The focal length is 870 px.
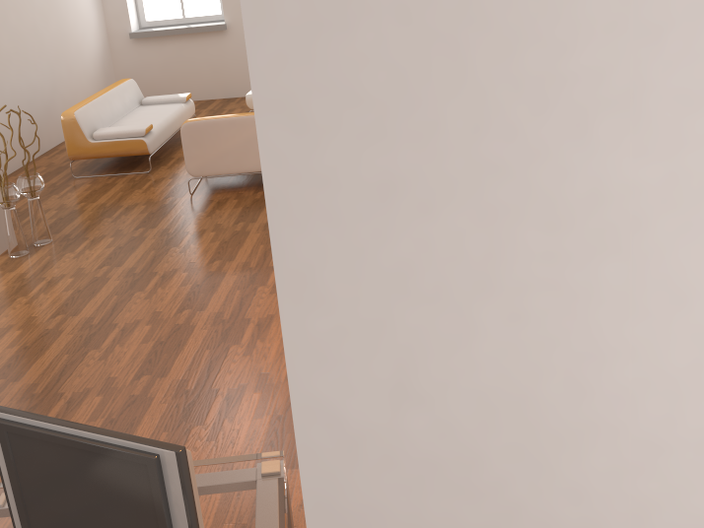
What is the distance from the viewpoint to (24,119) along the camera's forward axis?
9.21 meters

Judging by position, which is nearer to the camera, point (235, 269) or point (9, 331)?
point (9, 331)

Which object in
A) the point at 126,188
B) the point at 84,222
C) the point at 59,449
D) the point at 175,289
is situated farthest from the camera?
the point at 126,188

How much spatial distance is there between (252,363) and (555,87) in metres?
3.74

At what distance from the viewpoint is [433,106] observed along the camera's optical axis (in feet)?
2.88

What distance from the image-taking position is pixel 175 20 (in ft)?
38.8

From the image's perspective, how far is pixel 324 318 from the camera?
3.21 feet

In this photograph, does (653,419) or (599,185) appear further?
(653,419)

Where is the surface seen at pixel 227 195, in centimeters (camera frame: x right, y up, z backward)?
(-106, 58, -739)

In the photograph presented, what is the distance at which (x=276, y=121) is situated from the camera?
90 centimetres

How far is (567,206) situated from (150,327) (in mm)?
4340

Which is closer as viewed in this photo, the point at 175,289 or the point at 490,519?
the point at 490,519

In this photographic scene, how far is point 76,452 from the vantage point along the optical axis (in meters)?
1.75

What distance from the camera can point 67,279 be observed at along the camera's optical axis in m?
5.85

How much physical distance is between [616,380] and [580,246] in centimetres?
16

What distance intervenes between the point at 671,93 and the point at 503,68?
0.16 m

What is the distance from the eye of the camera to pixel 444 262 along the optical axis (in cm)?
94

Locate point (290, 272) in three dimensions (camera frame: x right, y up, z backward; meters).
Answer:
(-0.07, -0.01, -0.96)

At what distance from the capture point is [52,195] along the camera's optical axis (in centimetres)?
791

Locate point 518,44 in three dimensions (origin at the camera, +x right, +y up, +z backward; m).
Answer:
(0.16, 0.21, -0.85)

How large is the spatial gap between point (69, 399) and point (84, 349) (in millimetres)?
563

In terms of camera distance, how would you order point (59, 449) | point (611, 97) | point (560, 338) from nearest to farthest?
1. point (611, 97)
2. point (560, 338)
3. point (59, 449)

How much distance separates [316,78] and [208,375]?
3.66 metres
